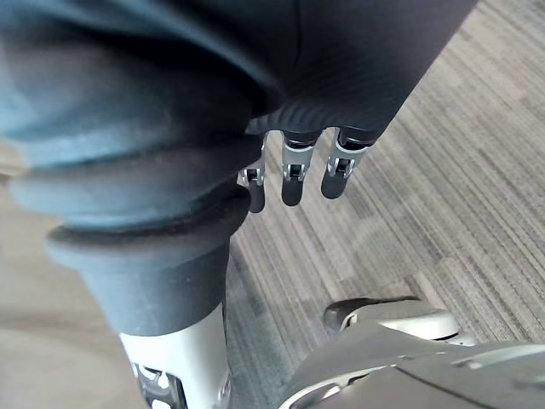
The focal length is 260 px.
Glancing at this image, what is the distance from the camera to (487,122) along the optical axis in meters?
0.519

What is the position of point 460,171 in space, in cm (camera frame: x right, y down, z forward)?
(38.7, -8.8, 51.3)

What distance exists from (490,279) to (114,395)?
1.952ft

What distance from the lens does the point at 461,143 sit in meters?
0.524

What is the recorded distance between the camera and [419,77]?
78 millimetres

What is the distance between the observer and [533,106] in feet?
1.644

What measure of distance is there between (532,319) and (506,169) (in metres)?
0.273

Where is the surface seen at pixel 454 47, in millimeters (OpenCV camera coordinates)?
(423, -380, 573)

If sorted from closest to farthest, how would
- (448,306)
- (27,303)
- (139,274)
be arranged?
(139,274) → (27,303) → (448,306)

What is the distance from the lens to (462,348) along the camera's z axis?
94 mm

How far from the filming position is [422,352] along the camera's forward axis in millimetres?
96

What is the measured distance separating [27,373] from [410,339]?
296mm

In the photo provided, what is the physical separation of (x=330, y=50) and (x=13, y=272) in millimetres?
333

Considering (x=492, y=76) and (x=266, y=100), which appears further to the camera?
(x=492, y=76)

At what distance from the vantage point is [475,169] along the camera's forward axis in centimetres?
50.6

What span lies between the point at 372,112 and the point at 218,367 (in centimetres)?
9.7

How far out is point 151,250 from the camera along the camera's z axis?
53 millimetres

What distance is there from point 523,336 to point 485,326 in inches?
2.27

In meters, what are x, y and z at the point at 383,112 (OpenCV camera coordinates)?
(0.040, -0.036, 0.088)

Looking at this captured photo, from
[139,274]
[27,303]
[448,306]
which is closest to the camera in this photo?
[139,274]

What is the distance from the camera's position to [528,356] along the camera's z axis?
0.085 metres

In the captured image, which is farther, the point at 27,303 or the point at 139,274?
the point at 27,303

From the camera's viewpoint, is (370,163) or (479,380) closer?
(479,380)
